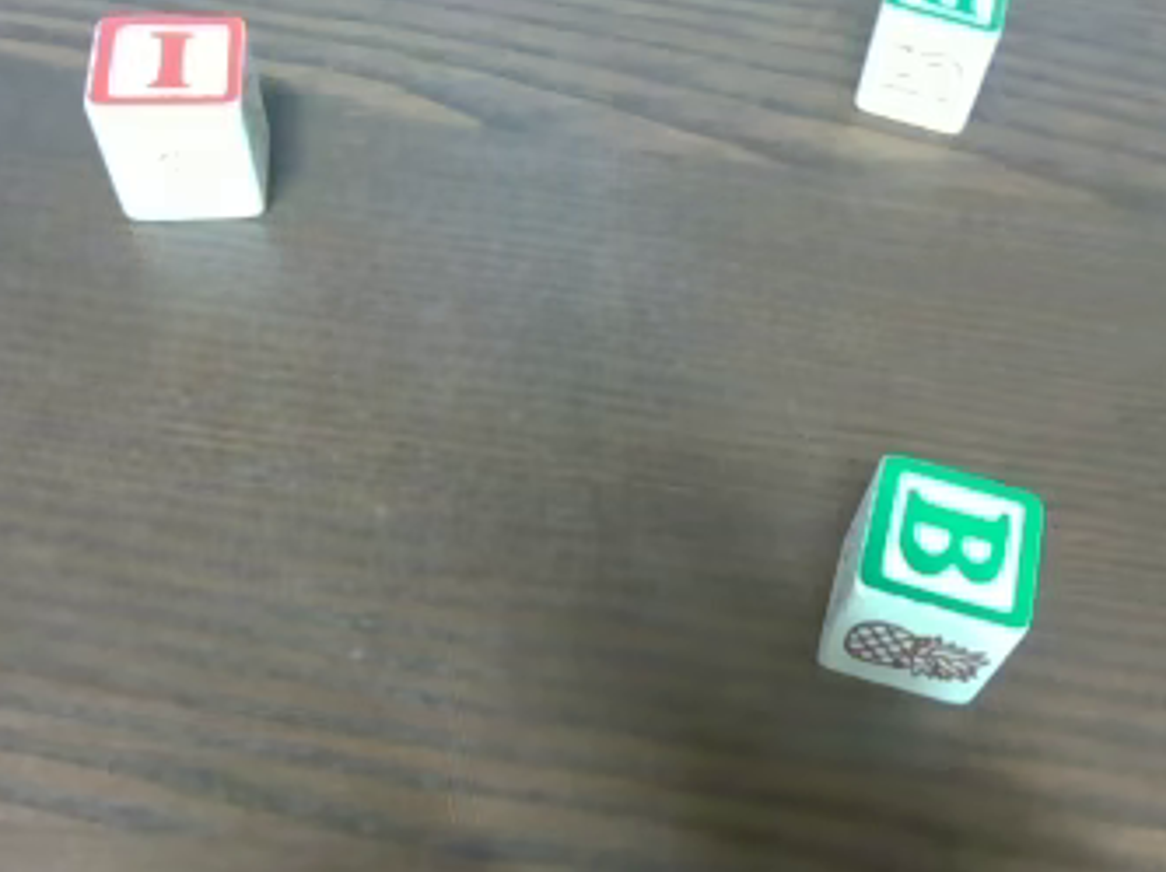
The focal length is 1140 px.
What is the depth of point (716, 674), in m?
0.210
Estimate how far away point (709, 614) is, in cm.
21.7
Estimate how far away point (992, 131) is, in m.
0.304
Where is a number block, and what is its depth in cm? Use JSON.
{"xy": [936, 29], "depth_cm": 27.7}
